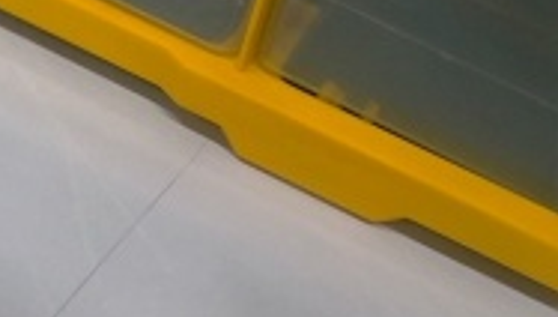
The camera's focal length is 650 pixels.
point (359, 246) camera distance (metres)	0.20
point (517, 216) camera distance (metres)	0.19
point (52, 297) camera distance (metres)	0.15
